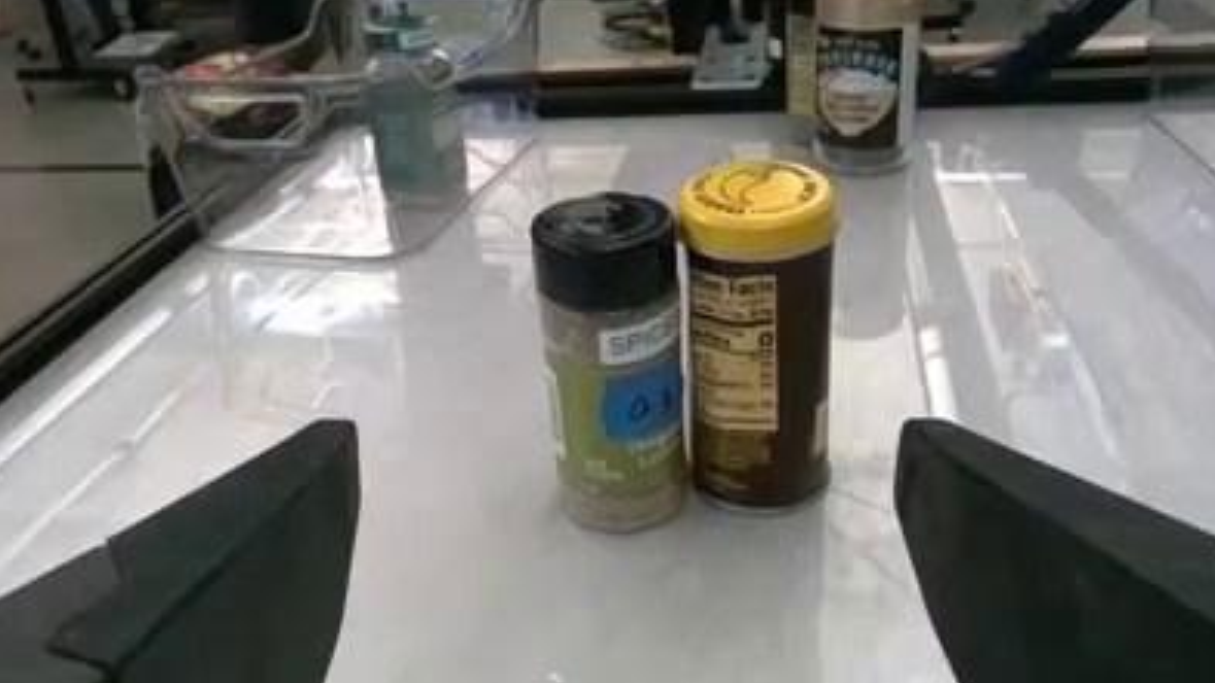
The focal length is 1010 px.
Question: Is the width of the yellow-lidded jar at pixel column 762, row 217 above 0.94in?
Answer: Yes

